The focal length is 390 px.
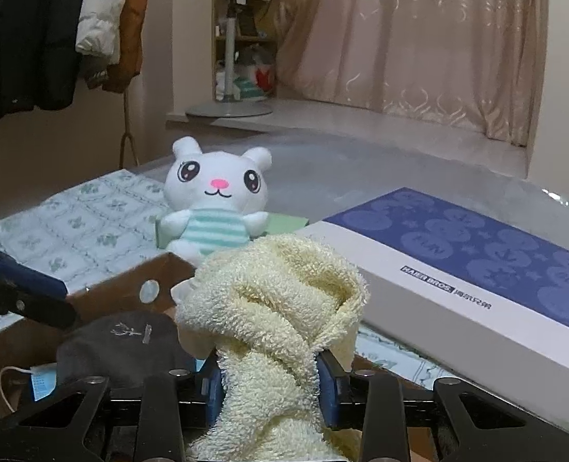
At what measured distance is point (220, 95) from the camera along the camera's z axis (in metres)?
1.808

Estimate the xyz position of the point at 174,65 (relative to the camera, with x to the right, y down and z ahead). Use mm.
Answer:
(-487, -753, 1582)

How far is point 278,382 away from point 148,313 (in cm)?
24.5

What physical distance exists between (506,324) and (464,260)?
0.111 meters

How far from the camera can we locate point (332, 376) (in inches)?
4.11

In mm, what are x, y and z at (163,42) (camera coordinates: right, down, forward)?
(-524, -845, 1503)

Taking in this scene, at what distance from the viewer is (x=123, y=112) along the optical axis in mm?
1491

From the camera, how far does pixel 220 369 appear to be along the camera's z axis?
11.7 cm

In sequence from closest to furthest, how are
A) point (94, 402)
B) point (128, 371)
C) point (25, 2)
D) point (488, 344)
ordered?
point (94, 402), point (128, 371), point (488, 344), point (25, 2)

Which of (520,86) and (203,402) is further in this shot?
(520,86)

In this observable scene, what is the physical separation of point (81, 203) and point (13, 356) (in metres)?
0.418

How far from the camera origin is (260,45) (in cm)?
198.3

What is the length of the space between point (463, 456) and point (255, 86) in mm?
2081

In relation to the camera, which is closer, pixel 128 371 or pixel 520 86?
pixel 128 371

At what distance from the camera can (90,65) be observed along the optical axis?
3.151 feet

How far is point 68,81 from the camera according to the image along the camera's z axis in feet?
2.944

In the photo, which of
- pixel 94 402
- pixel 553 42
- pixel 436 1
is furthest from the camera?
pixel 436 1

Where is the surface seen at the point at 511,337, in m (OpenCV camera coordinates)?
(0.187, 0.083, 0.268)

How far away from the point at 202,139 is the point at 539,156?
1273mm

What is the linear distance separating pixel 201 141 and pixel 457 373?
1.465 m

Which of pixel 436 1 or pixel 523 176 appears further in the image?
pixel 436 1

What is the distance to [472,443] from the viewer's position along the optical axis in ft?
0.202

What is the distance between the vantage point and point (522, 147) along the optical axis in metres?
1.443
